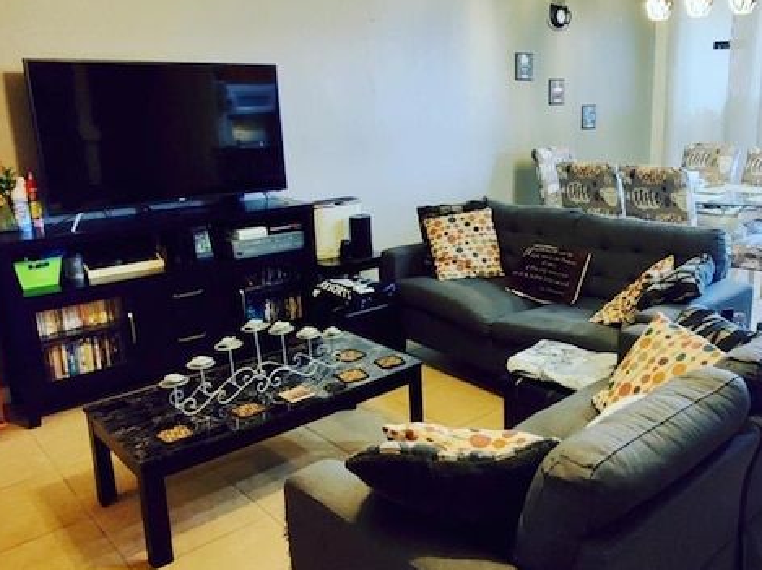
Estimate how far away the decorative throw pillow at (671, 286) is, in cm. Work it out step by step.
Endpoints: (638, 310), (715, 265)
Physical size ≈ 38.2 cm
Size in the image = √((715 − 638)² + (310 − 265)²) = 89 px
Focal length ≈ 670 px
Depth = focal length × physical size ÷ size in the image = 670 × 38.2 ÷ 89 = 287.6 cm
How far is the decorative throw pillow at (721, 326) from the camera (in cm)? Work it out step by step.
Endpoints: (685, 309), (745, 344)
Physical size ≈ 22.7 cm
Size in the image = √((745 − 685)² + (344 − 309)²) = 69 px
Depth = focal length × physical size ÷ size in the image = 670 × 22.7 ÷ 69 = 220.4 cm
